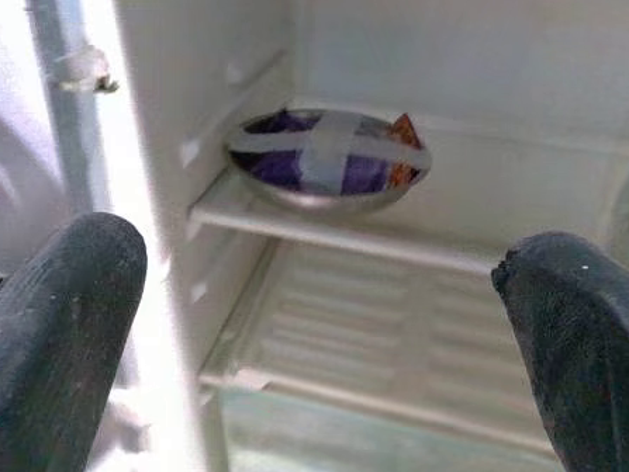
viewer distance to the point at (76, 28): 26.2 centimetres
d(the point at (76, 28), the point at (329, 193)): 21.4 centimetres
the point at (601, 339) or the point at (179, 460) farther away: The point at (179, 460)
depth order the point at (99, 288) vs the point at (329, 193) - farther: The point at (329, 193)
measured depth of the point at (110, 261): 8.4 centimetres
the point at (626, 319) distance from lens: 7.2 centimetres
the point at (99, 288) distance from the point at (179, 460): 43.6 centimetres
